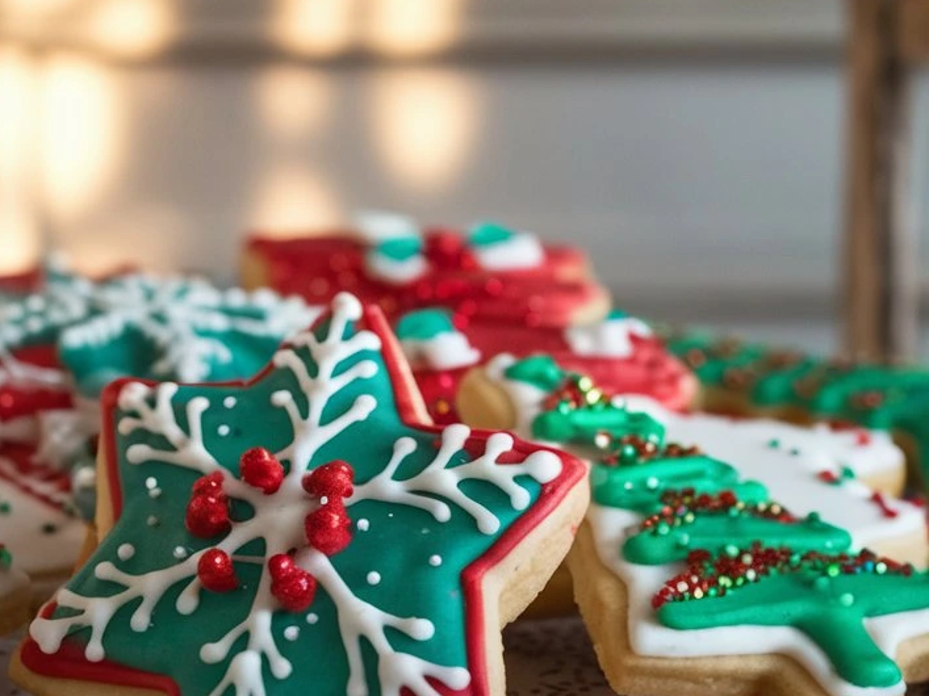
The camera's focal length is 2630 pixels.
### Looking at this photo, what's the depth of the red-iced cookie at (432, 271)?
around 22.5 inches

